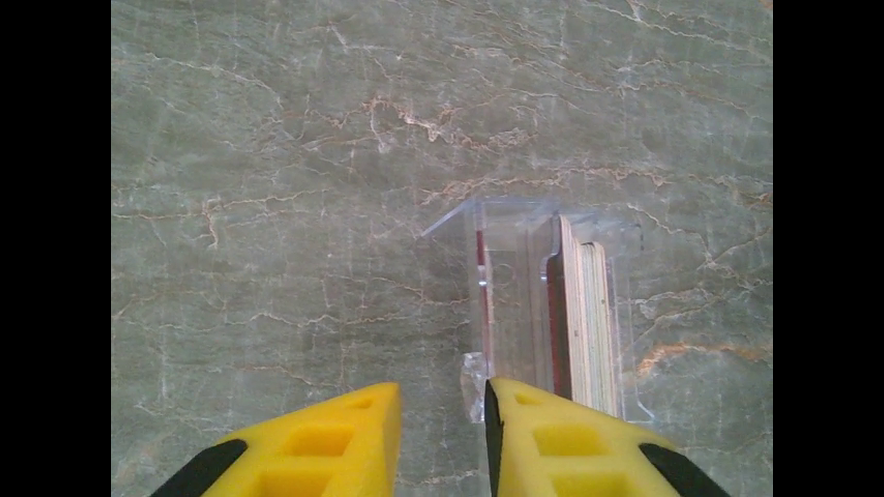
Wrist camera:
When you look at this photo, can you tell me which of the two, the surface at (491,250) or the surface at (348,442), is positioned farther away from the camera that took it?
The surface at (491,250)
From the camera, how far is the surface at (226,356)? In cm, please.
17.7 centimeters
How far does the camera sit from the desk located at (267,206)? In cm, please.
18.4 centimeters
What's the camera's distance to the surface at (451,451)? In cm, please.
19.1 centimeters
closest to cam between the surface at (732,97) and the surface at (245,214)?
The surface at (245,214)
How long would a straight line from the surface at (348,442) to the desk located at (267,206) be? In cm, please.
14.2 centimeters
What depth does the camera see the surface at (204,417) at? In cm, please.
17.3 centimeters
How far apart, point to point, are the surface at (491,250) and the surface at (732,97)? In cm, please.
17.1 centimeters
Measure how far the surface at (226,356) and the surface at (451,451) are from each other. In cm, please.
11.1 centimeters
